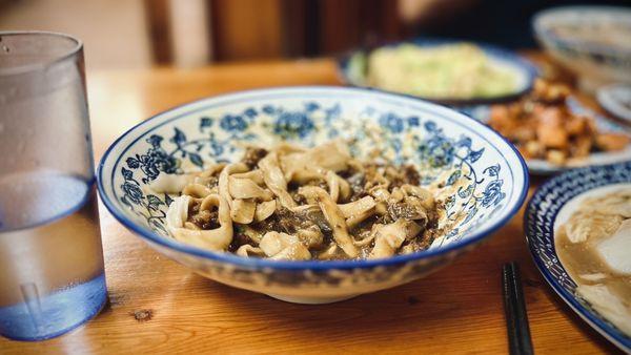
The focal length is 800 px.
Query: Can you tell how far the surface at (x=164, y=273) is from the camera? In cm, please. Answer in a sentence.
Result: The camera sees the surface at (x=164, y=273) at a depth of 41.6 centimeters.
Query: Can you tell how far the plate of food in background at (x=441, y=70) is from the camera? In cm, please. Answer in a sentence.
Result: The camera sees the plate of food in background at (x=441, y=70) at a depth of 74.4 centimeters.
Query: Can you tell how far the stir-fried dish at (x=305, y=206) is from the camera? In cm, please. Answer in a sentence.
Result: The camera sees the stir-fried dish at (x=305, y=206) at a depth of 42.1 centimeters.
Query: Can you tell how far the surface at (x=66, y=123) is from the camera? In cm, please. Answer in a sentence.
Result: The camera sees the surface at (x=66, y=123) at a depth of 35.7 centimeters.
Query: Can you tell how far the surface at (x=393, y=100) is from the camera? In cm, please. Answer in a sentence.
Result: The camera sees the surface at (x=393, y=100) at a depth of 49.9 centimeters.
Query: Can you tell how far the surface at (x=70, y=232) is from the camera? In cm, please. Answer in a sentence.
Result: The camera sees the surface at (x=70, y=232) at a depth of 36.4 centimeters.
